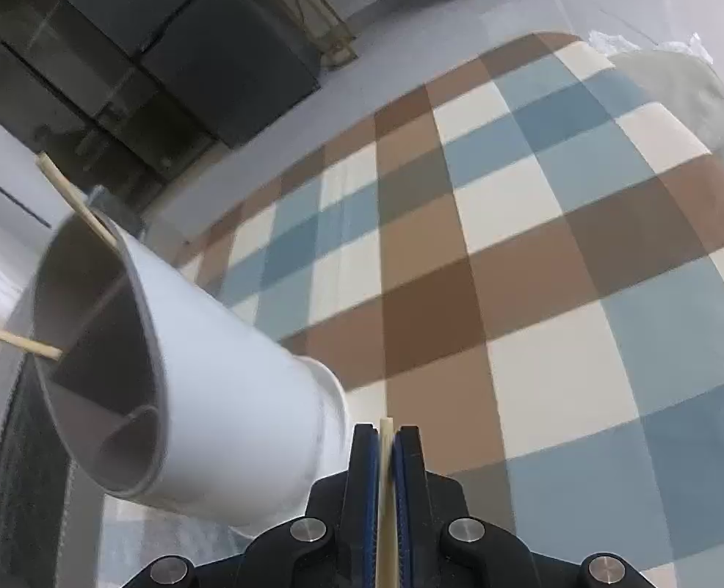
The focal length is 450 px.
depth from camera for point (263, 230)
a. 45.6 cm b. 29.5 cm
a
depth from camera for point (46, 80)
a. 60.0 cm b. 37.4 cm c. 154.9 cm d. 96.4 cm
c
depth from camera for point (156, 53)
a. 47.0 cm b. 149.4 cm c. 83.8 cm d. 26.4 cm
b
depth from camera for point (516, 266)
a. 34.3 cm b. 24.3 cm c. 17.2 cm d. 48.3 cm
b
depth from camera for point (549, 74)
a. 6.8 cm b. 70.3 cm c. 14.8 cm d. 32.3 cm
d
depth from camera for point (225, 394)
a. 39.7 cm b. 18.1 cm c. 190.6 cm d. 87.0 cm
b
